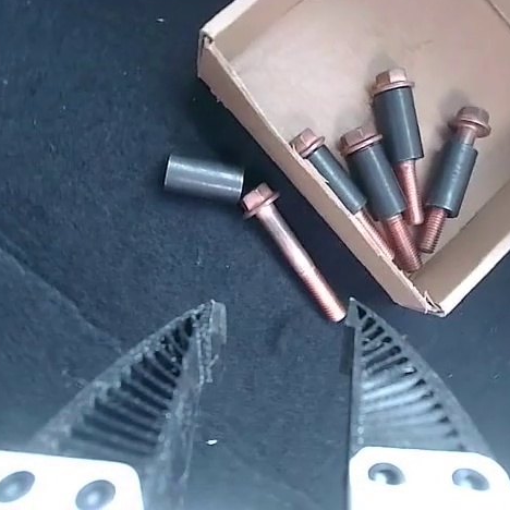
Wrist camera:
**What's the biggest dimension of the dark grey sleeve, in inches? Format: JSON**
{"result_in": 1.4}

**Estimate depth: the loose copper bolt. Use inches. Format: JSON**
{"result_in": 9.2}

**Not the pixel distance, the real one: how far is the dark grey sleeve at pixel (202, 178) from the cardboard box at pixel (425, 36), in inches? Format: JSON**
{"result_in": 5.5}

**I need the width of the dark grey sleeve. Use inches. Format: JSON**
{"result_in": 0.7}

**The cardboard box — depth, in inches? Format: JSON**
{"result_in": 9.9}

